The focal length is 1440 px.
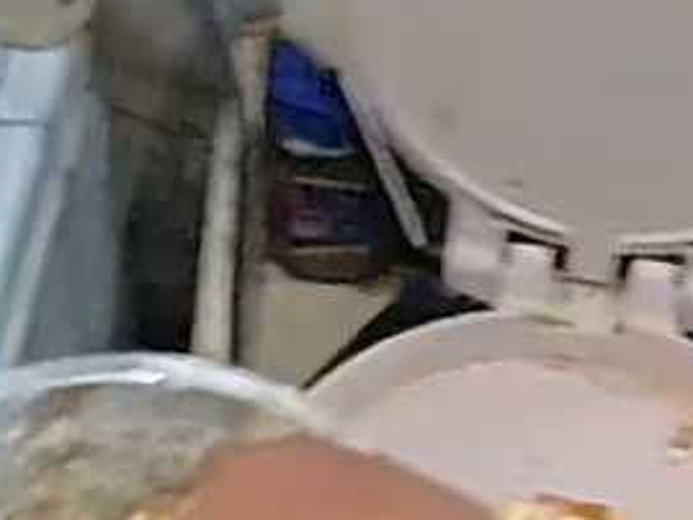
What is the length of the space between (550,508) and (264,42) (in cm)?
26.6

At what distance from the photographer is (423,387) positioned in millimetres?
662

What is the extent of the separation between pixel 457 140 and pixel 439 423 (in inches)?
5.17

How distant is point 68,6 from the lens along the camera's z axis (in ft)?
2.536

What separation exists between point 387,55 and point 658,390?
198mm

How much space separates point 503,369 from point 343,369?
76 millimetres

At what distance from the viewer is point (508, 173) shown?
0.673 m

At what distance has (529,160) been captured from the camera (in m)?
0.669

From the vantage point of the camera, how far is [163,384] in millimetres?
494

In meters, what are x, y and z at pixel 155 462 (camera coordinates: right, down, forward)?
(-0.066, 0.071, 0.505)

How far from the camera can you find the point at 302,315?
753 millimetres

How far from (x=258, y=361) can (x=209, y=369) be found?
0.837 ft

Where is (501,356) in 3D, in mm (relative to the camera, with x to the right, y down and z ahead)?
(73, 46, 672)

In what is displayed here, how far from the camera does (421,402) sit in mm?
658

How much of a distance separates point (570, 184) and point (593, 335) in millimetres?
73

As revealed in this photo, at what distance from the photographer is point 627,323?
67.5 centimetres

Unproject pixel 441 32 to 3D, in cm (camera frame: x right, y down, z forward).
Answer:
(4.3, -10.1, 64.7)

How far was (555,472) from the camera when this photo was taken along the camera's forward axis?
64.5cm
